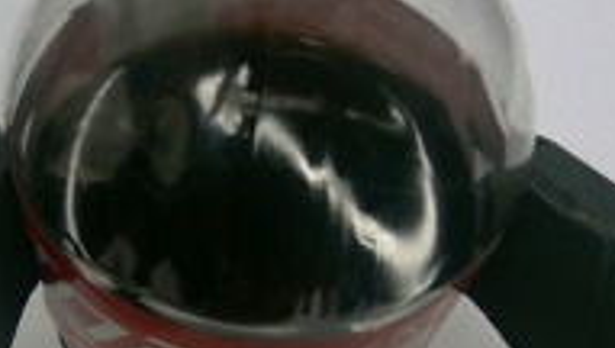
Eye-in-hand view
- Which sits in front relative to the camera, the spot at [85, 198] or the spot at [523, 4]? Tell me briefly.
- Going with the spot at [85, 198].
- depth of the spot at [336, 294]
Tell me briefly.
- The spot at [336, 294] sits about 72 mm away.
- does the spot at [11, 198] exceed 200 mm in distance from the camera
(Y/N)
- N
- So how far away from us is the spot at [326, 269] in this picture? Tell me briefly.
- 72 mm, roughly.
- Depth reading at the spot at [278, 143]? Tell me briefly.
- Close to 69 mm.
- What is the depth value of the spot at [400, 8]? Tell me briefly.
- About 70 mm.
